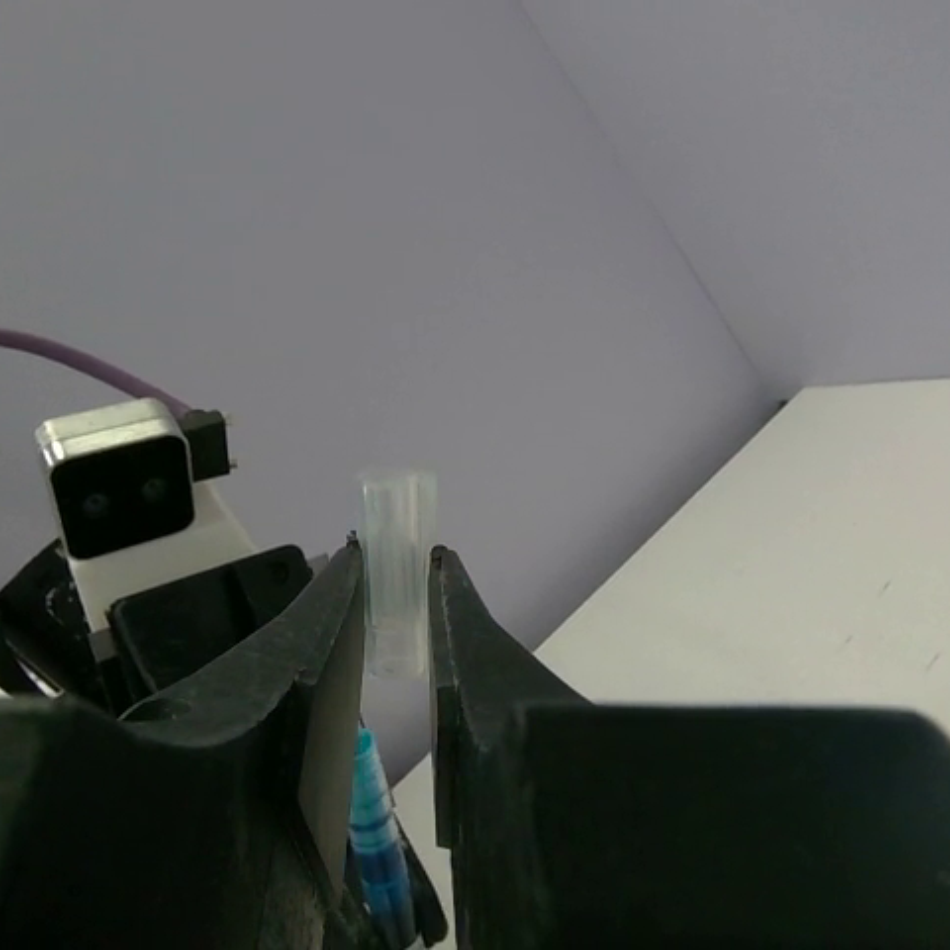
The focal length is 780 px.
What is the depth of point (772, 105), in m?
0.676
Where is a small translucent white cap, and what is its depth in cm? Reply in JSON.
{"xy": [398, 495], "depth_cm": 14.4}
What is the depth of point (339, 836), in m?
0.104
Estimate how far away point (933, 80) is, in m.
0.561
